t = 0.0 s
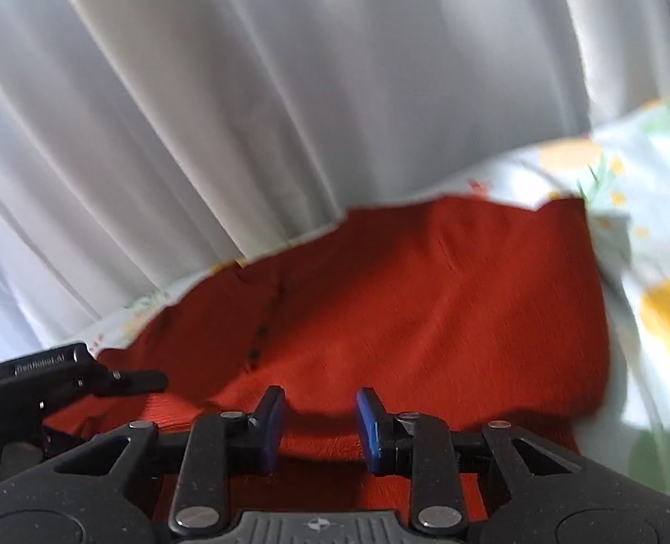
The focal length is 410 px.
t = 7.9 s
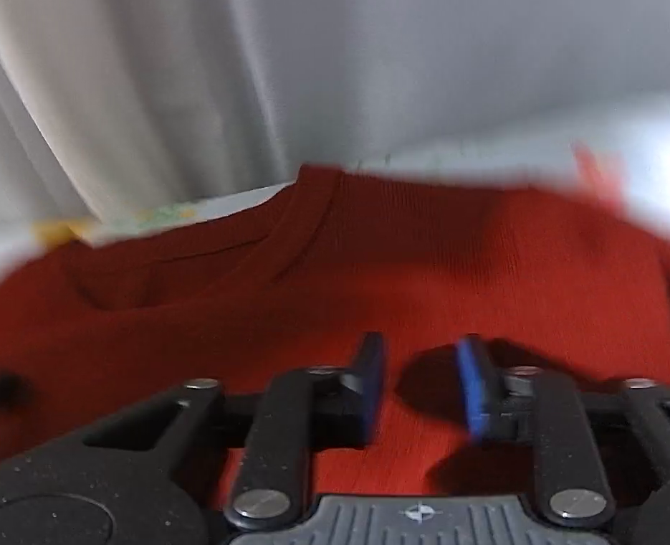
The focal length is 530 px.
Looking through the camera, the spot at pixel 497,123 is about 10.7 inches away.
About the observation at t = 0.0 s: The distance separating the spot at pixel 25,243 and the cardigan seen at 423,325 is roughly 26.3 inches.
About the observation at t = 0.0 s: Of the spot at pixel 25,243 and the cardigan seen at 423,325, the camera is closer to the cardigan seen at 423,325.
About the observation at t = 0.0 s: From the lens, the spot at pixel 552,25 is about 12.5 inches away.
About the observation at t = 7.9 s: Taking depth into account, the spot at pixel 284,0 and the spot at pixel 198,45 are 2.1 inches apart.
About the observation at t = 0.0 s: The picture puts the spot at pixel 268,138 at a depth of 17.7 inches.
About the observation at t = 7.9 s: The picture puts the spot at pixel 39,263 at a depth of 11.2 inches.
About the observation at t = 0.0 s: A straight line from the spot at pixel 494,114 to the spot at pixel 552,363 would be 12.4 inches long.
